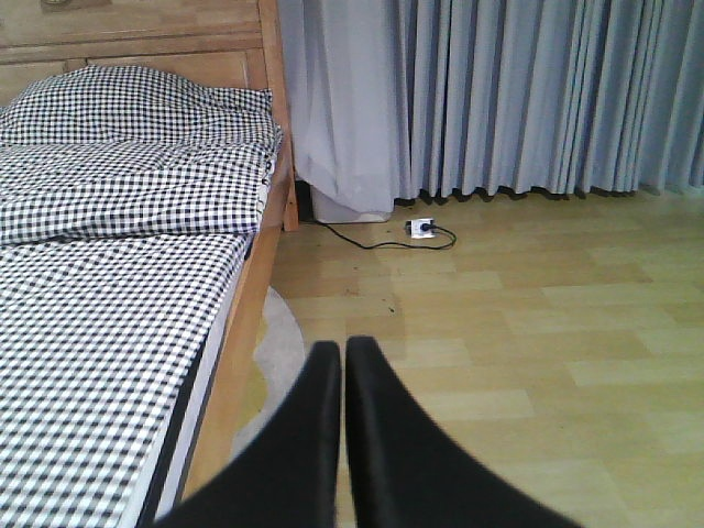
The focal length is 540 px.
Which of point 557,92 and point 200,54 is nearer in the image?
point 200,54

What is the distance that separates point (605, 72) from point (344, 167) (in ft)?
3.63

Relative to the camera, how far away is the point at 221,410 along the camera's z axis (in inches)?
37.01

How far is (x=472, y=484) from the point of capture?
0.219 feet

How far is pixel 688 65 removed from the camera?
2193 mm

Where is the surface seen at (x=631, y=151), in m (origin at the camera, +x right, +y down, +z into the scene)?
(1.237, -0.381, 2.335)

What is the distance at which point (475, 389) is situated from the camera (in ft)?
4.67

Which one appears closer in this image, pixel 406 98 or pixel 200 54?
pixel 200 54

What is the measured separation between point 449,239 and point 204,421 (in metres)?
1.51

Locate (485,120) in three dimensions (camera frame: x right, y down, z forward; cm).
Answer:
(61.7, -51.1, 232.0)

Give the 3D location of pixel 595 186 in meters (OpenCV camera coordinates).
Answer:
(1.140, -0.244, 2.454)

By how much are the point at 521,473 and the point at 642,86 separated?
173.4 cm

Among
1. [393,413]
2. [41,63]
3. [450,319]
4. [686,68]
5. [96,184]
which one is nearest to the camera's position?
[393,413]

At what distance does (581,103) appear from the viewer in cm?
225.0

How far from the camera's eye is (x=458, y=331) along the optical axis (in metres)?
1.65

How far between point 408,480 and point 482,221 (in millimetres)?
2304

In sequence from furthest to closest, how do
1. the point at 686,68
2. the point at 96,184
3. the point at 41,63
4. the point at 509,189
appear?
1. the point at 509,189
2. the point at 686,68
3. the point at 41,63
4. the point at 96,184

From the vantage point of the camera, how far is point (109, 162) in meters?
1.38

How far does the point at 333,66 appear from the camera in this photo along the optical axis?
2.05 meters

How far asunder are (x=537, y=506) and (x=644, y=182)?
2.76 metres

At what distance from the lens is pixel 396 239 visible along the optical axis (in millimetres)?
2191

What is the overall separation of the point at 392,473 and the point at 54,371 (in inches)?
34.52

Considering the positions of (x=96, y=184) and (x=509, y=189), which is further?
(x=509, y=189)
